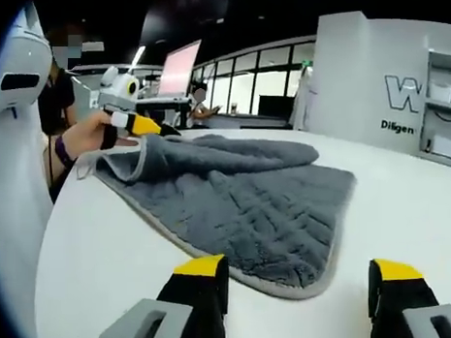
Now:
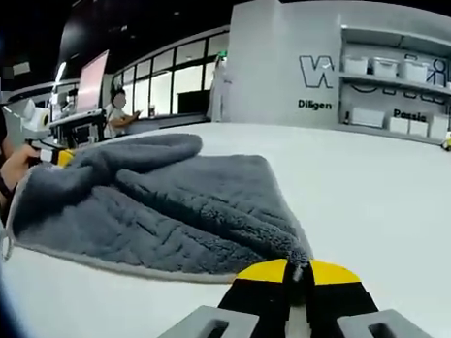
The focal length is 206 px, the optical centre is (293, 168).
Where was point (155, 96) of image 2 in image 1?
[236, 94]
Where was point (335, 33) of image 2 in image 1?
[421, 56]
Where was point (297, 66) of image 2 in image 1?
[382, 85]
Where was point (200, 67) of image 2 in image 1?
[283, 73]
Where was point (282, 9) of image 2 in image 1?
[369, 25]
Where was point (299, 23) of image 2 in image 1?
[385, 41]
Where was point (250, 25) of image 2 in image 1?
[336, 38]
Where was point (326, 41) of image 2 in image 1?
[411, 63]
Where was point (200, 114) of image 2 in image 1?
[281, 120]
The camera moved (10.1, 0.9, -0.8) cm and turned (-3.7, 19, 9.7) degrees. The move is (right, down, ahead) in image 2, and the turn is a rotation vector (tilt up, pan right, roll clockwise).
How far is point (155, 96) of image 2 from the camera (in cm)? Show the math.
Match in image 1: (236, 94)
Lens distortion: too large to triangulate
Depth ≈ 404.0 cm
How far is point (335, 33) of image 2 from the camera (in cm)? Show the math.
Match in image 1: (421, 56)
Lens distortion: too large to triangulate
Depth ≈ 229.9 cm
